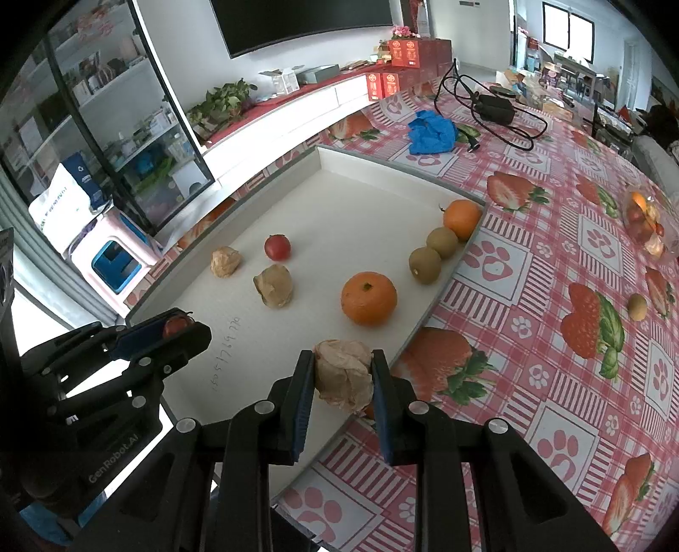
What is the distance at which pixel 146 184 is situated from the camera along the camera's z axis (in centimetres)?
104.6

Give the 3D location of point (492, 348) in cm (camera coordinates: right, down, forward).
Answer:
(10.8, 4.2, 16.1)

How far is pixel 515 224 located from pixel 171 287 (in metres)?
0.351

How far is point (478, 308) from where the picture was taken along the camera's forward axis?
0.593 feet

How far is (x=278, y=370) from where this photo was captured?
176 millimetres

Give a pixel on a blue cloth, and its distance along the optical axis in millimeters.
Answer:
(430, 133), 315 millimeters

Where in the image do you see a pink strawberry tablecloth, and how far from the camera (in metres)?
[551,339], 0.153 metres

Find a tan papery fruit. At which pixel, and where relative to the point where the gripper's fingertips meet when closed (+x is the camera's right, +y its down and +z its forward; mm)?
[343,373], offset (0, -2, -26)

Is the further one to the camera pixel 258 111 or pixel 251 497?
pixel 258 111

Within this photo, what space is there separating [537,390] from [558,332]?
0.054m

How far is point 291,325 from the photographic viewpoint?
0.635 feet

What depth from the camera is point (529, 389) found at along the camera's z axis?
5.49 inches

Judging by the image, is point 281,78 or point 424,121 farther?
point 281,78

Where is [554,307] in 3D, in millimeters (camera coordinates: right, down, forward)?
(178, 15, 165)

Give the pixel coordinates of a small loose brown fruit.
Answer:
[637, 306]

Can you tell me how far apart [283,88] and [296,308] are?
1872mm

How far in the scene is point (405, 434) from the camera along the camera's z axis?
0.070 metres

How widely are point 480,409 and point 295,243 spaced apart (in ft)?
0.676

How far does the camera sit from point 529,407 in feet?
0.436

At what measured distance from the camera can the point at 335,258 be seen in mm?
221

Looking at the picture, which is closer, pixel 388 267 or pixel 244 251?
pixel 388 267
